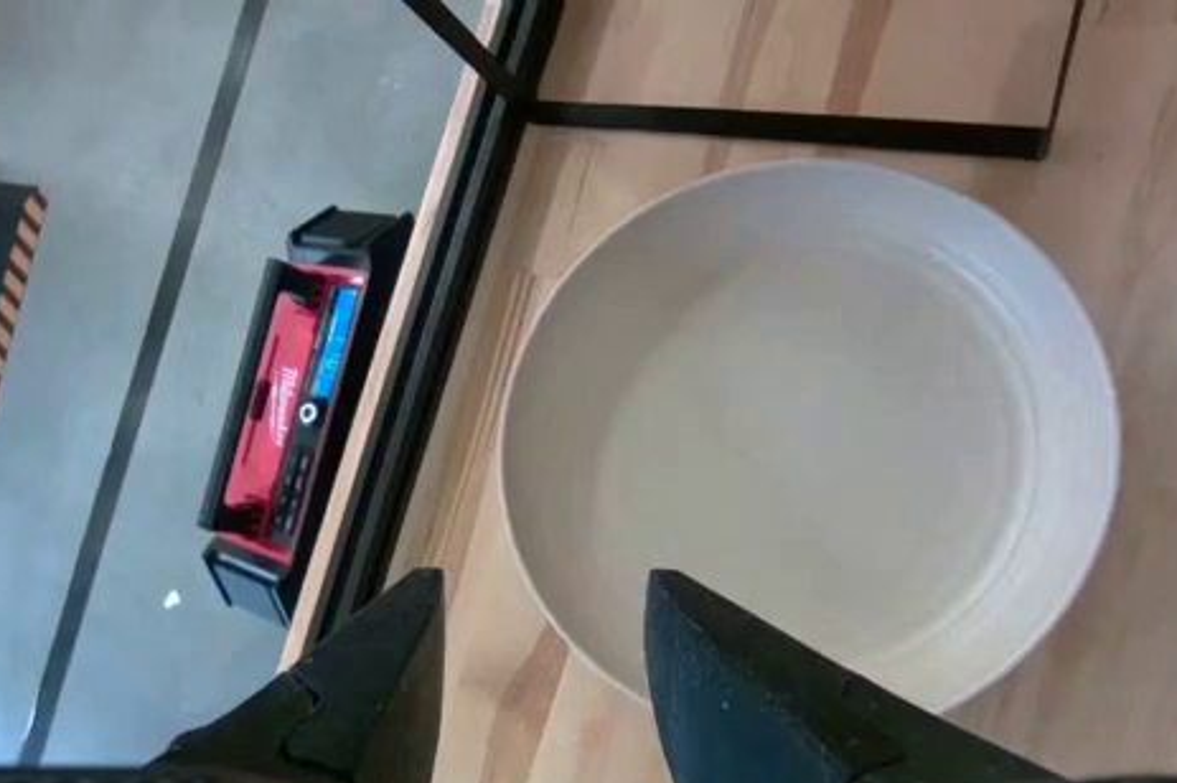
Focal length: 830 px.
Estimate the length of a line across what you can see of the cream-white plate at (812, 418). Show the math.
Actual size ≈ 19.7 cm
Opposite edges: (503, 418), (1118, 445)
Size in the image = sqrt((1118 - 503)^2 + (445 - 418)^2) = 616 px
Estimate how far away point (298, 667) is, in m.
0.077
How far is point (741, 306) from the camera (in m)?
0.317
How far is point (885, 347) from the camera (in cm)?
28.8
